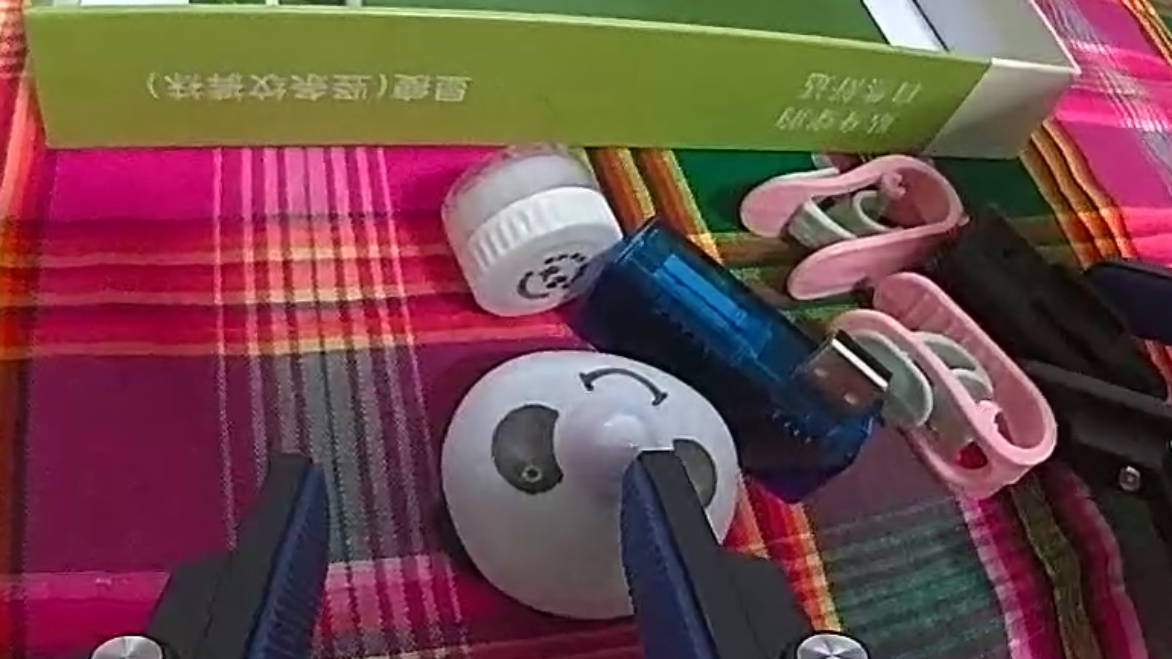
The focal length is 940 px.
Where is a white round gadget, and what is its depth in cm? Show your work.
Pixel: (542, 442)
Edges: (473, 563), (689, 387)
Apparent size = sqrt((689 - 473)^2 + (563 - 387)^2) = 279 px
Real size ≈ 4.2 cm
Depth = focal length * real size / apparent size = 940 * 4.2 / 279 = 14.2 cm
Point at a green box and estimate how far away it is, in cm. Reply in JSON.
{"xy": [930, 57], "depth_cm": 18.5}
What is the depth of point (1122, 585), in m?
0.152
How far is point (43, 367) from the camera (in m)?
0.142
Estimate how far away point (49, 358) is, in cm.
14.3
